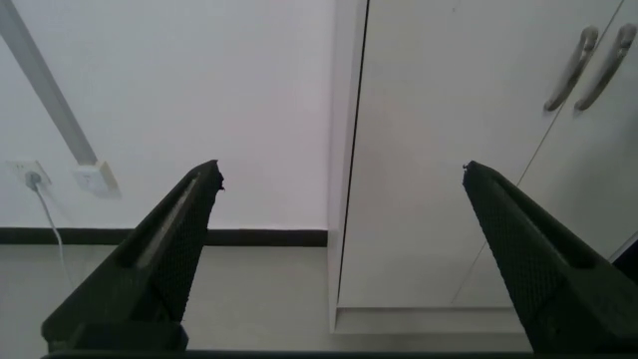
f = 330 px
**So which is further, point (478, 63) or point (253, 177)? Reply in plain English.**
Point (253, 177), I'd say.

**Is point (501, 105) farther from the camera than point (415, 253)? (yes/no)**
No

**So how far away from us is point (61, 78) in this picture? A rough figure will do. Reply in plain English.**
Around 56 cm.

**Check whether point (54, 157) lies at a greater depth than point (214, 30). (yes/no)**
Yes

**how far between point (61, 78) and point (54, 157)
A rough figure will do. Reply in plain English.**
That's roughly 19 cm.

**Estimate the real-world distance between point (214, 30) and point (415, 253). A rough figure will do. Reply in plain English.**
Best guess: 49 cm.

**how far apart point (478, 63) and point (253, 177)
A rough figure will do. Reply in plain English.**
Just about 50 cm.

